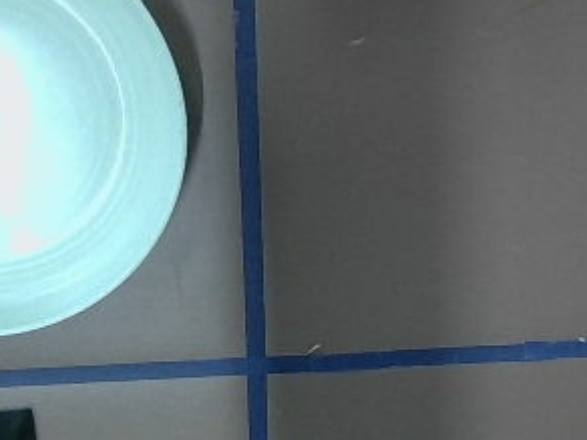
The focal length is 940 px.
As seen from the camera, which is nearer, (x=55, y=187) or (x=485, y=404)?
(x=55, y=187)

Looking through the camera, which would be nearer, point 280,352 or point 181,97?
point 181,97

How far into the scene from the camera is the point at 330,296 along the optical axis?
474mm

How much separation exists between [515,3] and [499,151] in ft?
0.23

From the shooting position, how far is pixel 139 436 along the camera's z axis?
49.4 centimetres

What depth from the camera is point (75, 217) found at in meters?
0.44

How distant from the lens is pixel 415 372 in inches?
19.36

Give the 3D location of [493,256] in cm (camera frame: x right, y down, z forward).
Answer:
(9.9, 1.8, 47.3)

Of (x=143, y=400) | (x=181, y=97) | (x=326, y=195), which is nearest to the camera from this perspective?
(x=181, y=97)

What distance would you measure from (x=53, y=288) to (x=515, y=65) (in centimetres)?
24.2

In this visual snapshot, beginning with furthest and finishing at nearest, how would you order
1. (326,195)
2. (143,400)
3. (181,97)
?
1. (143,400)
2. (326,195)
3. (181,97)

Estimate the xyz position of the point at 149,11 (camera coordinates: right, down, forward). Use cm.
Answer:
(-6.5, -9.4, 42.0)

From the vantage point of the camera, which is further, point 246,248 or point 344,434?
point 344,434

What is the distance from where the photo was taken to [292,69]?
43.4cm

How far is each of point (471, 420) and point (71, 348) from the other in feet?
0.70

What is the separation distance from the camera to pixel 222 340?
47.8cm

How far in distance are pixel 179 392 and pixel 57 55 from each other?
0.18 metres

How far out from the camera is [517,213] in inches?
18.35

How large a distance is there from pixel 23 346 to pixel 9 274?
45 millimetres

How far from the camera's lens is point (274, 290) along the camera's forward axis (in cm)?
47.1

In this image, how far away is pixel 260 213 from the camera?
45.7cm

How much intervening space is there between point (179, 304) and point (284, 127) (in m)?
0.10

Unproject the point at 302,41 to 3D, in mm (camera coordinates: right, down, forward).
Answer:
(4, -82, 430)
